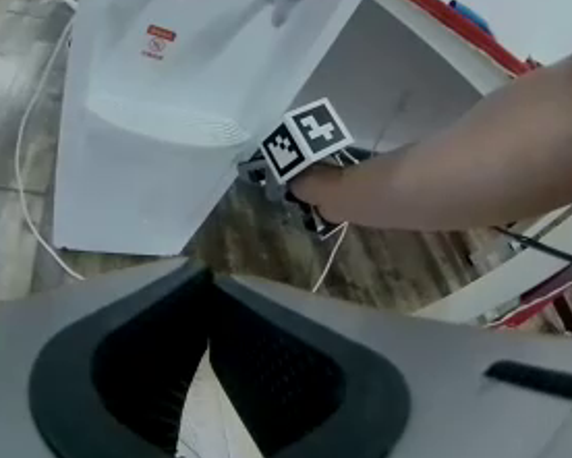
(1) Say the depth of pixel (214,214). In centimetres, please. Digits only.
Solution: 91.1
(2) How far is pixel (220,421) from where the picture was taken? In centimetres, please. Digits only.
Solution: 66.5
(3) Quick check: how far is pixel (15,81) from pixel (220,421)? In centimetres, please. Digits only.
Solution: 112.6
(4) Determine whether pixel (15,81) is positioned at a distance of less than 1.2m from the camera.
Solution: yes
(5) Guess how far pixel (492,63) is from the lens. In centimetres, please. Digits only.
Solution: 39.4
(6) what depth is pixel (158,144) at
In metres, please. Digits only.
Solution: 0.368
